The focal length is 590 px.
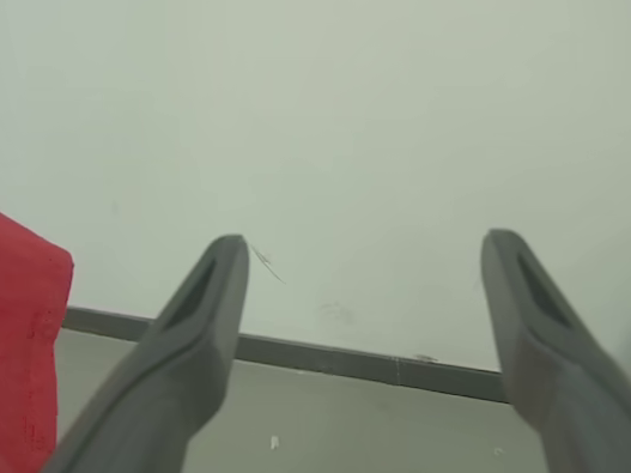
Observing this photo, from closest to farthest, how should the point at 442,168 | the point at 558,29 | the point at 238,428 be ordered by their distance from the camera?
the point at 558,29
the point at 442,168
the point at 238,428

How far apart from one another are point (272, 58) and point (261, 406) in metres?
0.44

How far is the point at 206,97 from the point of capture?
0.62 m

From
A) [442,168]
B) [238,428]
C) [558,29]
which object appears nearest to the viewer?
[558,29]

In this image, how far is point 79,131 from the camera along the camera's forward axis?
2.341 ft

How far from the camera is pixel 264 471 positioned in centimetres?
68.4

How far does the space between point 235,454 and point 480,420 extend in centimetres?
29.4

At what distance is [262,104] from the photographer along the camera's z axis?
1.959ft

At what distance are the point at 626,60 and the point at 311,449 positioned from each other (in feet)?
1.72

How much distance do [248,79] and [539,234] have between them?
32.1 centimetres

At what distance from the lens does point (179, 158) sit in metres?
0.68

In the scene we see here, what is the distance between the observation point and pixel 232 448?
0.72 metres

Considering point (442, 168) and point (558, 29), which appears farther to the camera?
point (442, 168)

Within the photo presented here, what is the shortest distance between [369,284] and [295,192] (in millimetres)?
137

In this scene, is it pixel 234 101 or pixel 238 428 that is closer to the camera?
pixel 234 101

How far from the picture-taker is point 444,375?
0.71 m

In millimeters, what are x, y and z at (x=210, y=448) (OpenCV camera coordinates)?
(-127, 255, 721)

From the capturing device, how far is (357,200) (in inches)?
24.32

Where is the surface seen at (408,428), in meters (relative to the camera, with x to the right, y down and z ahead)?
(0.111, 0.227, 0.703)

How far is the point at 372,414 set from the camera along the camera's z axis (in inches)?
28.60

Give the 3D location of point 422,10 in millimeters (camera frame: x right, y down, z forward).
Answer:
(89, -189, 487)

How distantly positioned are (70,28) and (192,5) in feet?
0.53

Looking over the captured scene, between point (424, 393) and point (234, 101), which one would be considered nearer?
point (234, 101)
